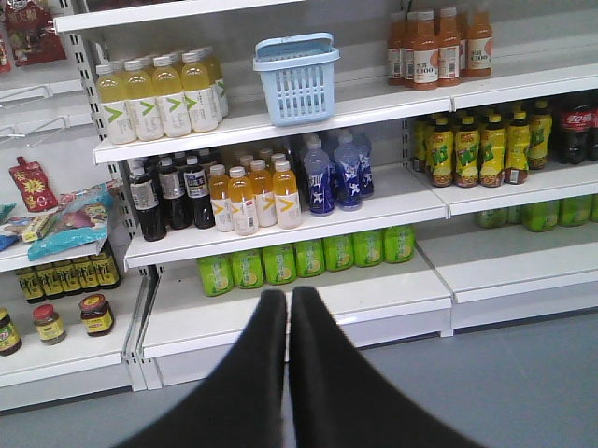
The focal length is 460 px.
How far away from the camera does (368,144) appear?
4.481 feet

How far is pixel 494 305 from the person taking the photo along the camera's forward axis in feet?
4.495

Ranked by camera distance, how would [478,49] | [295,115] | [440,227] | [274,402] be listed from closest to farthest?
[274,402] < [295,115] < [478,49] < [440,227]

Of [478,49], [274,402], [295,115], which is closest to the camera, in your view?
[274,402]

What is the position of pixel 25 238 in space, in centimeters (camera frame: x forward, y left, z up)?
(123.9, 69.8, -8.6)

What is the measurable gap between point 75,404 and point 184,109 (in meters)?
0.920

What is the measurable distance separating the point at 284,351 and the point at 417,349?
138.5 cm

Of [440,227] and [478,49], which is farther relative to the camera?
[440,227]

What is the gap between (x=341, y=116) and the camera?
44.83 inches

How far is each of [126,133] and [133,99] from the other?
0.288ft

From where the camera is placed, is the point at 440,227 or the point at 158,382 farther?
the point at 440,227

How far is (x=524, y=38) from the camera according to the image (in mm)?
1461

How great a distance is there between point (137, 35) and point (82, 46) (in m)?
0.160

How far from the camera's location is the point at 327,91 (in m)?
1.077

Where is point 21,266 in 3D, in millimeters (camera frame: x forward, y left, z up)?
(1195, 686, -155)

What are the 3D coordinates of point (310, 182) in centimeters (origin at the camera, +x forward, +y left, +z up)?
(128.7, -6.5, 6.6)

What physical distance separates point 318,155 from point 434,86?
0.366 m

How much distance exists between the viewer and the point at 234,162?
4.427ft

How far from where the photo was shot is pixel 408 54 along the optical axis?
128.6cm

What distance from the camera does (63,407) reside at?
134.5 centimetres

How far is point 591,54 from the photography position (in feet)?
4.558

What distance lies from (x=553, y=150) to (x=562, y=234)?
28.3 cm
